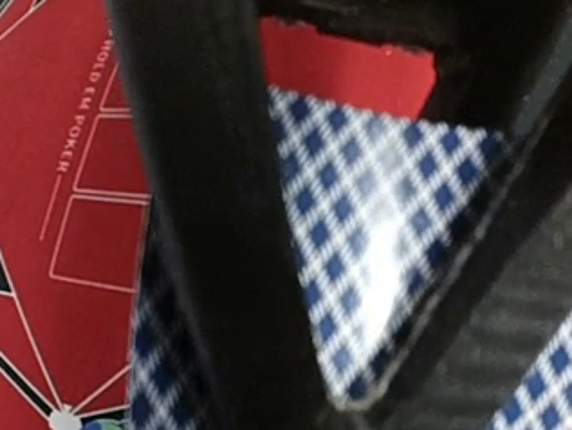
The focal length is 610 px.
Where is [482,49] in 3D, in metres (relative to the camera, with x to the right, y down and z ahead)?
(0.028, -0.025, 0.086)

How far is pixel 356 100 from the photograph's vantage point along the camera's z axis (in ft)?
0.73

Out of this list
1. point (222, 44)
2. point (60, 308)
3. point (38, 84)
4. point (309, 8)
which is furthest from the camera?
point (38, 84)

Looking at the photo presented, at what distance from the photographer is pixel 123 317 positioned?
0.22 m

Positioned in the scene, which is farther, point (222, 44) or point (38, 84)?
point (38, 84)

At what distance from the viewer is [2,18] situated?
0.31 metres

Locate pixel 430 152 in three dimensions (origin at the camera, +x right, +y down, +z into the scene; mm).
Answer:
(13, -6, 53)

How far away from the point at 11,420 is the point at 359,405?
223 mm

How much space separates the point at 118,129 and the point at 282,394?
22.5 cm

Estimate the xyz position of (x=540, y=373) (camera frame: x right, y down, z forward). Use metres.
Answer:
(0.025, 0.015, 0.054)

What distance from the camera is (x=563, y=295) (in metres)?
0.04

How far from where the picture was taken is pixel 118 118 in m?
0.26

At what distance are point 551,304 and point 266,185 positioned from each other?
0.03 meters

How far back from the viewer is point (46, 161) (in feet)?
0.86

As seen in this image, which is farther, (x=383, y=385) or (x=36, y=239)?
(x=36, y=239)

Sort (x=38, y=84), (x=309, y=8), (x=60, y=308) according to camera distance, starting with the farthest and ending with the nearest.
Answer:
(x=38, y=84) > (x=60, y=308) > (x=309, y=8)

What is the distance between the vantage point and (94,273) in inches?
9.22

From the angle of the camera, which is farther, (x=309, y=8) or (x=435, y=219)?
(x=309, y=8)

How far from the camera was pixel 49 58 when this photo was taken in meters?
0.28

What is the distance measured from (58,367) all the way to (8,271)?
2.08 inches

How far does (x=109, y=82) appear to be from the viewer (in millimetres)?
266

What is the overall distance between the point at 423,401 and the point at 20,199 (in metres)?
0.25
